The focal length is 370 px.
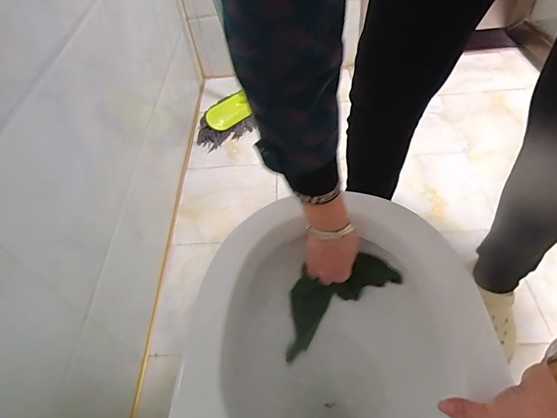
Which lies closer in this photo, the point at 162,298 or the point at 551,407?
the point at 551,407

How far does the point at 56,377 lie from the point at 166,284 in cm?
33.9

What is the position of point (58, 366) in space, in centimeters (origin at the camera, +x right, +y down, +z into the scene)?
(-31.2, 22.3, 51.9)

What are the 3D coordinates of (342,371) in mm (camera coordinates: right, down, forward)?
(93, 236, 531)

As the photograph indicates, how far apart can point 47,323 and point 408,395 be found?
493 millimetres

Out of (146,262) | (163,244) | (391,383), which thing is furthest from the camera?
(163,244)

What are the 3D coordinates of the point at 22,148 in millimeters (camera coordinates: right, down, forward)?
(-340, -80, 486)

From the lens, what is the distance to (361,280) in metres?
0.561

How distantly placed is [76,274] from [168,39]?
74.4cm

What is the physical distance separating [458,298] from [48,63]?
0.658 meters

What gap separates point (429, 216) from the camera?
93.1 centimetres

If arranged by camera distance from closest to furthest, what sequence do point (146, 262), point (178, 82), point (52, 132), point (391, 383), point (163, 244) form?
1. point (391, 383)
2. point (52, 132)
3. point (146, 262)
4. point (163, 244)
5. point (178, 82)

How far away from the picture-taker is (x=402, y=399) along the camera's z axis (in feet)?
1.588

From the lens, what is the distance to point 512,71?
1.169m

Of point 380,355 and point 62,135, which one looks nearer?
point 380,355

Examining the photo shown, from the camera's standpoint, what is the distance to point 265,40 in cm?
27.7

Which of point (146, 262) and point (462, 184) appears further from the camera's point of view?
point (462, 184)

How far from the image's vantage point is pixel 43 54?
0.522 meters

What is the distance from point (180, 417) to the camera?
38.4cm

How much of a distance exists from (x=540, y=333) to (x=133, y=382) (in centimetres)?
80.1

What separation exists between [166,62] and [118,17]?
0.262 meters

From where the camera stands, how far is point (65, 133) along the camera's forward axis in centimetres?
58.9

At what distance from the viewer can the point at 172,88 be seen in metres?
1.071
